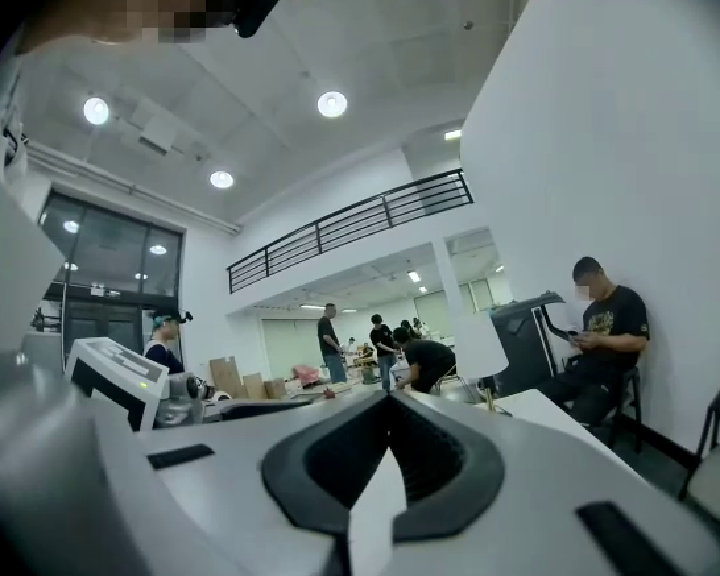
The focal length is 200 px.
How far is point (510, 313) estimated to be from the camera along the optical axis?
1189 millimetres

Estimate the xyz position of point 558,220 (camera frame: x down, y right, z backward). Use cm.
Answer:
(-54.9, 149.8, -106.0)

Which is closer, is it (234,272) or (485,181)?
(485,181)

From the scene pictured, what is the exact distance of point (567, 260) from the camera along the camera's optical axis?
3.461ft

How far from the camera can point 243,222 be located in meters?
5.326

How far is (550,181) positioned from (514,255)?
3.902 feet

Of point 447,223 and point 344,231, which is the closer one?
point 447,223

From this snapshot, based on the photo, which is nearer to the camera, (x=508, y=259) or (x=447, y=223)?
(x=508, y=259)

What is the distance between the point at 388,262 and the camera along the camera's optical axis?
12.246 feet

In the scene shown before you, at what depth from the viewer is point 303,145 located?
414.1 centimetres

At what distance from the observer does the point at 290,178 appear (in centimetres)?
447.5

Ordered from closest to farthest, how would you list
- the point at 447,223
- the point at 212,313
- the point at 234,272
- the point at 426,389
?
1. the point at 426,389
2. the point at 447,223
3. the point at 212,313
4. the point at 234,272

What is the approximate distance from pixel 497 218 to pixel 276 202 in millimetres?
4986

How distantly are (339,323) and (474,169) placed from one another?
607.6 cm

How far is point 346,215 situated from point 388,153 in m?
1.715

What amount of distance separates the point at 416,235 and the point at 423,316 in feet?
13.519

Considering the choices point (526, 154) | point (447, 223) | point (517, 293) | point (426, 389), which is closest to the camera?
point (526, 154)

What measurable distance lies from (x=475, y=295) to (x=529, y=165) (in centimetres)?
622.1

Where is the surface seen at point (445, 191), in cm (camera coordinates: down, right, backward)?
(-174.9, 148.0, -318.8)

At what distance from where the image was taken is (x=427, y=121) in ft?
10.920

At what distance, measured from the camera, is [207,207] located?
4.692 meters

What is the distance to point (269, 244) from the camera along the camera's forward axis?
4.604m

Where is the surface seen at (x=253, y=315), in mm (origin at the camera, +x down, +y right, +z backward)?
(792, -3167, -5641)
